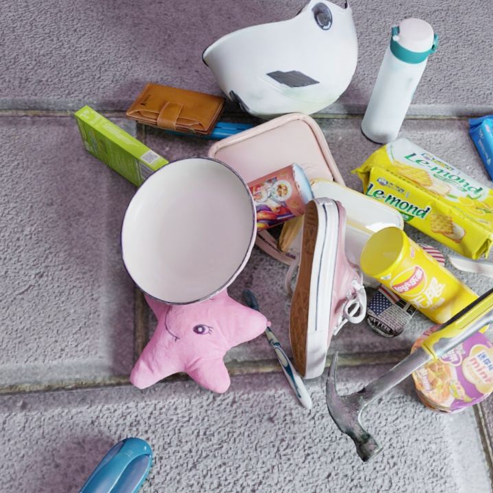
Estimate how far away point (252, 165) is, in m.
0.901
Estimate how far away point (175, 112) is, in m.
0.980
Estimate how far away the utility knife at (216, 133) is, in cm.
101.4
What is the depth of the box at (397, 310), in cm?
92.1
